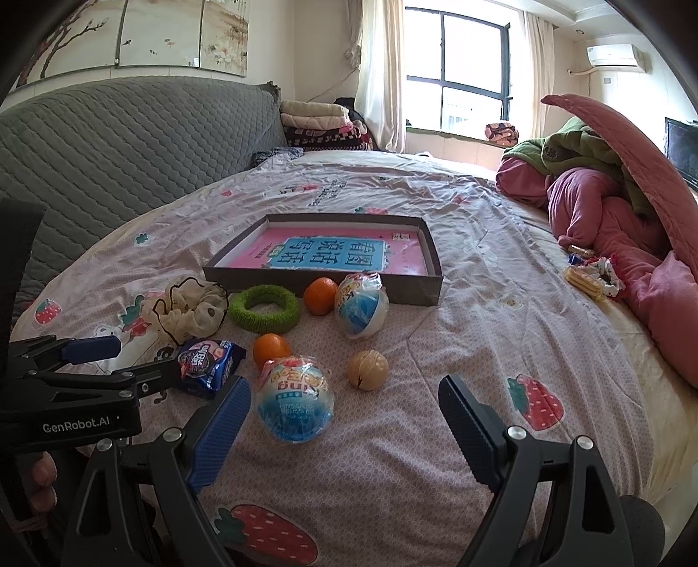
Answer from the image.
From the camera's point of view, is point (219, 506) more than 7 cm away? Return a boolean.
True
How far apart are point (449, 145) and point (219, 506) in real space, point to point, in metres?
I get 3.175 m.
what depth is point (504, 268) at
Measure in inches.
Its depth is about 15.1 in.
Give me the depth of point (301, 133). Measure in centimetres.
Estimated at 170.8 cm.
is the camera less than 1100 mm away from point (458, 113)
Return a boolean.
False
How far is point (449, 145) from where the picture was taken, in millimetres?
About 2380 mm from the camera.
